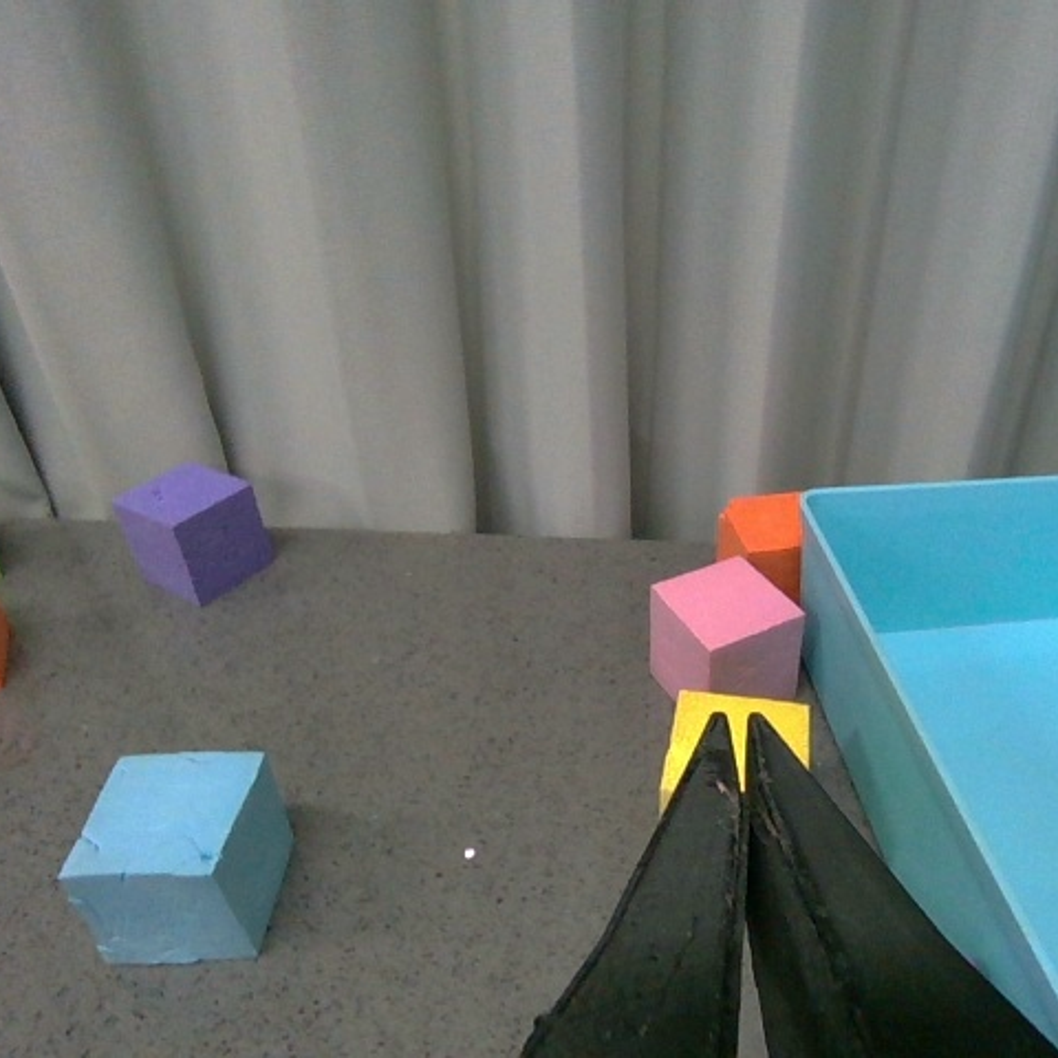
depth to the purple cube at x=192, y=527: 21.2 inches
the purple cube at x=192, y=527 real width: 3.3 inches
